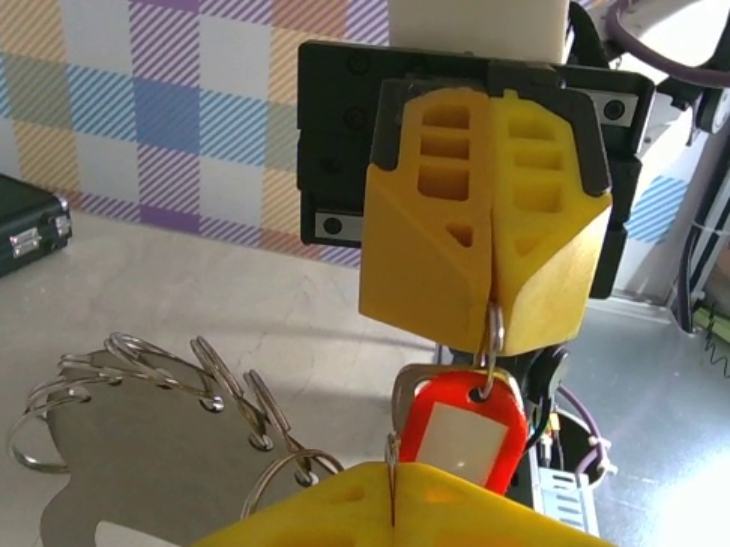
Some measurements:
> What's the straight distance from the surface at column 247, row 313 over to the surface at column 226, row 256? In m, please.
0.120m
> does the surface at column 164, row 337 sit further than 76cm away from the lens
no
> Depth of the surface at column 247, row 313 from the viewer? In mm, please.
629mm
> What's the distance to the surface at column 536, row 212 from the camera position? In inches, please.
4.4in
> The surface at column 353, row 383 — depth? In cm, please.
55.4cm
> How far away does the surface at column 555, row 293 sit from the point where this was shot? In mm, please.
108mm
